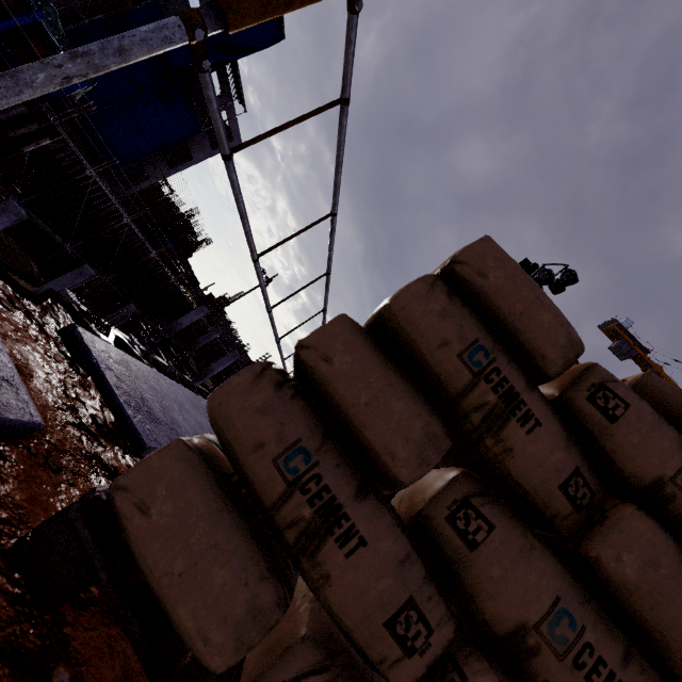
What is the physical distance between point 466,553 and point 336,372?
41cm

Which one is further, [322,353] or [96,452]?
[96,452]

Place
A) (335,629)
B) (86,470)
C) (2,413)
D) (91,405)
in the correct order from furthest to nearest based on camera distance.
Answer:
(91,405) → (86,470) → (2,413) → (335,629)

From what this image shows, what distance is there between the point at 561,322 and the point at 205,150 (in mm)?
35362

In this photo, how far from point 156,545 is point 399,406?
1.54 ft

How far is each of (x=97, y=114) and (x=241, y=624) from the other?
29088mm

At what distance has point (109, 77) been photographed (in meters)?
19.9

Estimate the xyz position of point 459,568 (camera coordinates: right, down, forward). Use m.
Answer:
(0.22, 0.41, 0.62)

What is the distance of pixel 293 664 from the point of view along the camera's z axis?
55 cm

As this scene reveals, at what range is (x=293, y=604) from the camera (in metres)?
0.68

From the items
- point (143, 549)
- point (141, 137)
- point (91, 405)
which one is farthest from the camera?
point (141, 137)

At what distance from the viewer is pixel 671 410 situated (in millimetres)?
841

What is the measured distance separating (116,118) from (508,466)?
2956cm

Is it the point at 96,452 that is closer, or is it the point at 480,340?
the point at 480,340

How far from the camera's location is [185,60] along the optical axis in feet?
69.7

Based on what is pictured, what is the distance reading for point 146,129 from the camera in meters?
23.5

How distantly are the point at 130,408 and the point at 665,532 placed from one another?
5.23 ft

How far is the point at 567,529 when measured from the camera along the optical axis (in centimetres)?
66

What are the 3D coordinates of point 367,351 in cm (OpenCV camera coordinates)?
(5, 2, 70)

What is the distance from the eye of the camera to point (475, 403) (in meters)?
0.68

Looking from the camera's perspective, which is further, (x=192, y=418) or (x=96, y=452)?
(x=192, y=418)

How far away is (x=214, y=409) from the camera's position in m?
0.65

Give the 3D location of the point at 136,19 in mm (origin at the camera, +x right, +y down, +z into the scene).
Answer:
(-11202, -17637, 18719)
